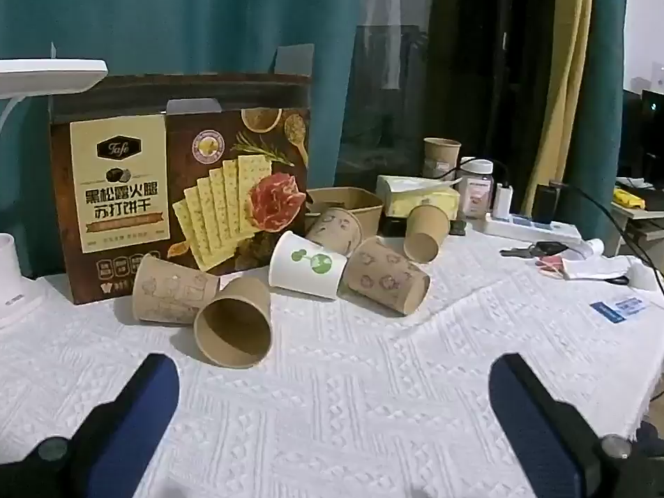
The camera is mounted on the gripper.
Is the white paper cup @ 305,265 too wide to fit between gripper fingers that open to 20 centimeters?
No

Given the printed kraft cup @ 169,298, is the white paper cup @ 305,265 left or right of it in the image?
Right

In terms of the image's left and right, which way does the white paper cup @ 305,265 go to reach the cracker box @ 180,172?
Left

